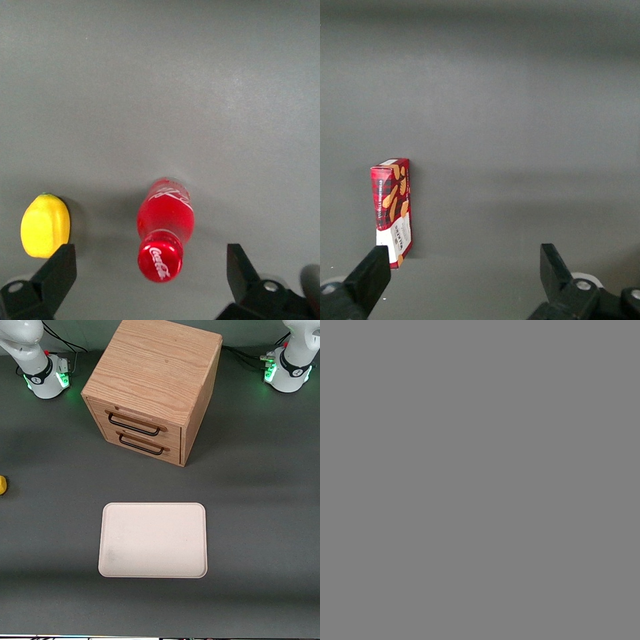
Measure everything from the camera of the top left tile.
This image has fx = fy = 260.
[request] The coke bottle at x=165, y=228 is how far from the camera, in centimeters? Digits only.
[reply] 16.3
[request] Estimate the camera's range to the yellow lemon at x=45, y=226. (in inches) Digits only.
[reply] 11.7
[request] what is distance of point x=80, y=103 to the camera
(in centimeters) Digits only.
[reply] 32.3
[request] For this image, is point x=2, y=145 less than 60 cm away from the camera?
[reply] yes
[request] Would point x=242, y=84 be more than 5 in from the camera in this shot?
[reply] yes
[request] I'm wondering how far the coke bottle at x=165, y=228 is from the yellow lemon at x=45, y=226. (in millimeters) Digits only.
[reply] 193
